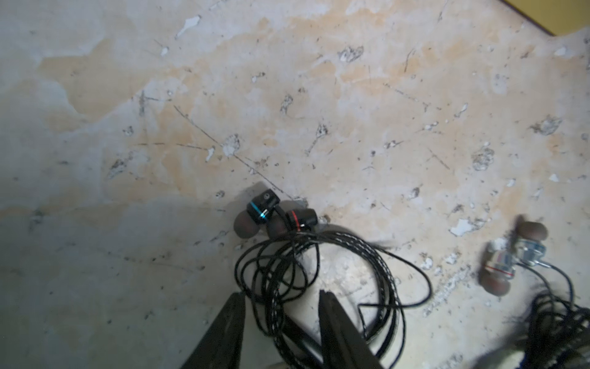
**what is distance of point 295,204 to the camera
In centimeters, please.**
The z-distance from the camera to point 295,204 is 10.5 centimeters.

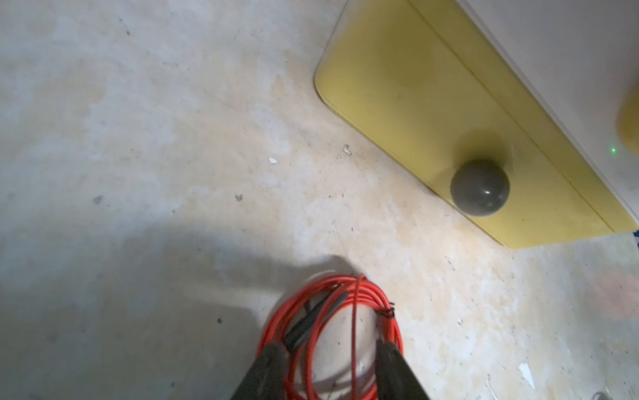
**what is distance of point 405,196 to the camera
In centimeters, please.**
The z-distance from the camera to point 405,196 is 16.8 centimeters.

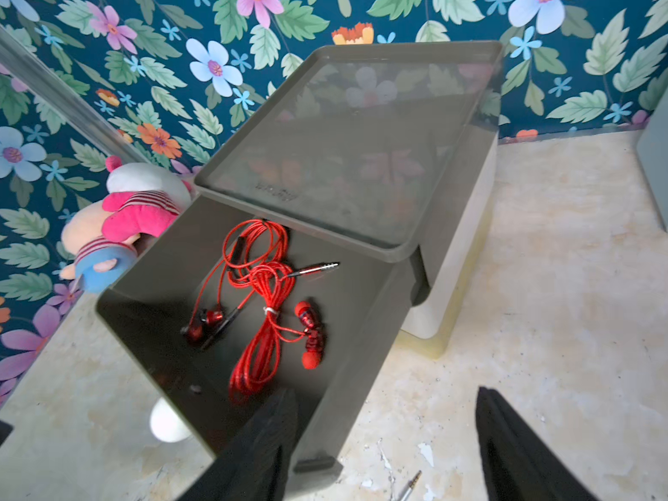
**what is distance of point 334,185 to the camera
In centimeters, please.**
The z-distance from the camera to point 334,185 is 19.7 centimeters.

